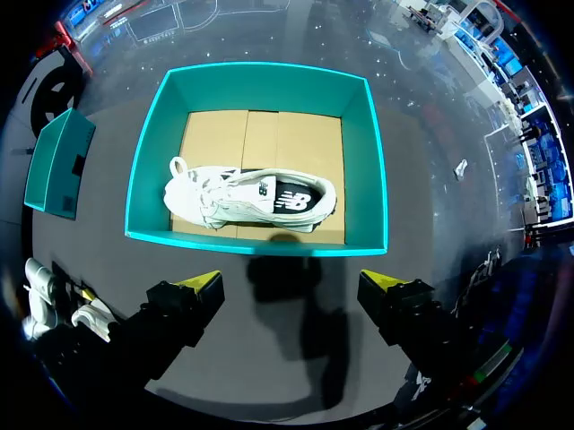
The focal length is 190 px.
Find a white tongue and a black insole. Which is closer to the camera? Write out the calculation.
White tongue: pixel (257, 193), depth ≈ 25.5 cm
Black insole: pixel (293, 197), depth ≈ 30.8 cm
Depths: 25.5 < 30.8
Answer: white tongue
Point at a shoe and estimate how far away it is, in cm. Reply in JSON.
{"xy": [210, 196], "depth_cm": 25.9}
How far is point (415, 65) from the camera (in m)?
0.508
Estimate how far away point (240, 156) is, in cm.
36.1
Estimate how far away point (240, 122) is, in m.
0.370
